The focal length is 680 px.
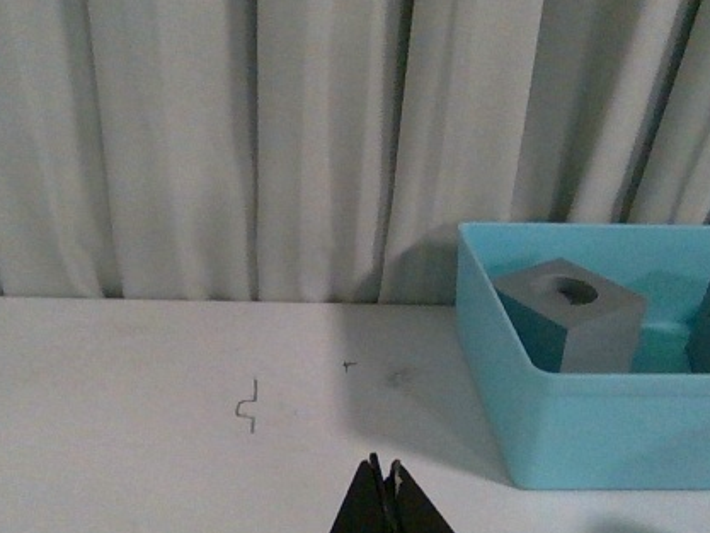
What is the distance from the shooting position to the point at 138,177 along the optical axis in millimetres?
591

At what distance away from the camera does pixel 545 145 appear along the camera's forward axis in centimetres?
61.8

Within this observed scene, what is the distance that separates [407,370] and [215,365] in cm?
16.5

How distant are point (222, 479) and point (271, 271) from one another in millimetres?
243

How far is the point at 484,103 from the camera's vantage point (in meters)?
0.568

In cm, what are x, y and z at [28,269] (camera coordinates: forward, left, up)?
(64.3, 32.0, -0.3)

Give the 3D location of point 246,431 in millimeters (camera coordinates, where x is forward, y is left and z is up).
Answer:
(502, 83, -125)

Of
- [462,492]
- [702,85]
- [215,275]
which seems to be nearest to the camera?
[462,492]

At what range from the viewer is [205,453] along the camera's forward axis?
1.570 feet

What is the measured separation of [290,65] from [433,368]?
0.275 metres

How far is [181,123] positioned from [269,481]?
30.2 centimetres

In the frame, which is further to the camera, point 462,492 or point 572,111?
point 572,111

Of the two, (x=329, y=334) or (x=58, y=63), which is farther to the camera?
(x=329, y=334)

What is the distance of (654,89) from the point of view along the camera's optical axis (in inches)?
23.88

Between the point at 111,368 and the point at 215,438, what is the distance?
130 mm

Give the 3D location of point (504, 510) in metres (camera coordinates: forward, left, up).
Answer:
(0.447, -0.099, -0.162)

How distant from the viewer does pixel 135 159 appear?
582mm

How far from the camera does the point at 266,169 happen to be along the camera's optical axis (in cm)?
59.3

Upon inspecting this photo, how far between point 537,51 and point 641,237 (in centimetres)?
19.2

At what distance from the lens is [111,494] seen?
1.436 feet

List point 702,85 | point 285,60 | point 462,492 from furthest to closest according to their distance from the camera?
point 702,85 → point 285,60 → point 462,492

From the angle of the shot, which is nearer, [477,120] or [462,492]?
[462,492]

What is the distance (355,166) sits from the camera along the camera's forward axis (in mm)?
602
